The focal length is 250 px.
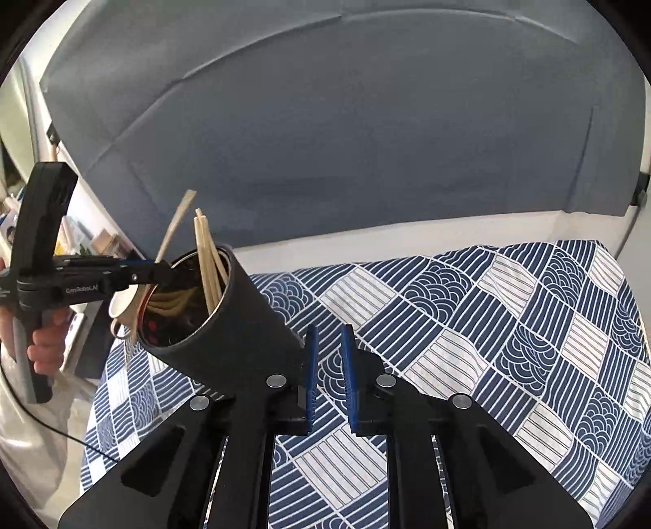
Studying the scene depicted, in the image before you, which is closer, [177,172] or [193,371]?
[193,371]

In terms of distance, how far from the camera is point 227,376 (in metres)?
0.174

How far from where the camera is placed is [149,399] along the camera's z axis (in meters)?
0.288

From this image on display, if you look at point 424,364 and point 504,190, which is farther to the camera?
point 504,190

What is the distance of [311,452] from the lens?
0.686 feet

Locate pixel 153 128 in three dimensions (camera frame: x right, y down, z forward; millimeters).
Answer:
(-257, -214, 266)

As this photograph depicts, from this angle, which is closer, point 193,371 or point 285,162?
point 193,371

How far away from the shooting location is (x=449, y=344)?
244mm

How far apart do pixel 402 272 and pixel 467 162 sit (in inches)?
7.04

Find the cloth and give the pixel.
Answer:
(467,325)

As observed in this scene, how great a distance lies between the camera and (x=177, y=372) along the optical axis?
0.313 meters

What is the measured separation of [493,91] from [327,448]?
444 mm

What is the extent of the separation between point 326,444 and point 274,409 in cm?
20.0

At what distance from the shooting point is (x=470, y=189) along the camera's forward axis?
1.005ft

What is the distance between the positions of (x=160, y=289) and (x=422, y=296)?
290mm

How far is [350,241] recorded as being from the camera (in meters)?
0.395

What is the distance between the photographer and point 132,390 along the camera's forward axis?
30.5cm

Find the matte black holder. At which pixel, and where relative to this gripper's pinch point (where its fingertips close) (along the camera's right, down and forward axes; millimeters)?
[243, 325], offset (-58, 2, 39)

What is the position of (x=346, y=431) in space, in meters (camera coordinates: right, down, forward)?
(0.022, 0.162, 0.217)
